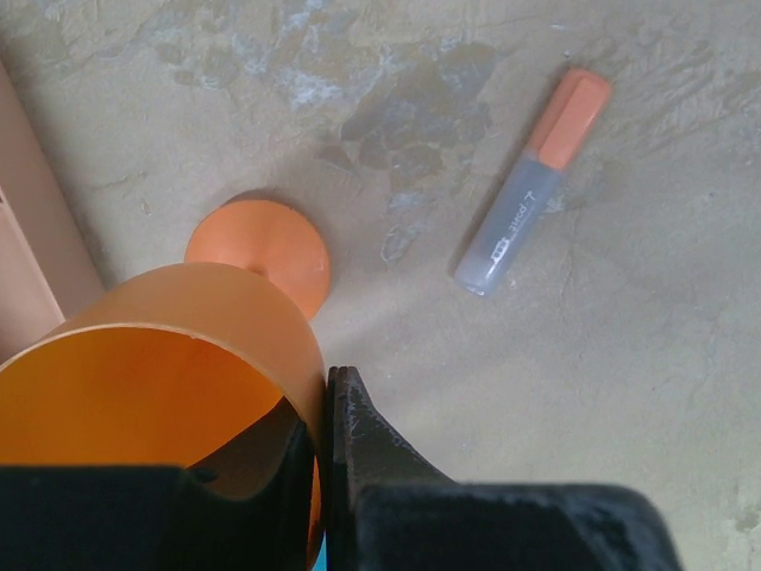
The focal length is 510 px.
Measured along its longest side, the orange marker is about 11.6 cm.
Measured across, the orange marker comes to 2.2 cm.
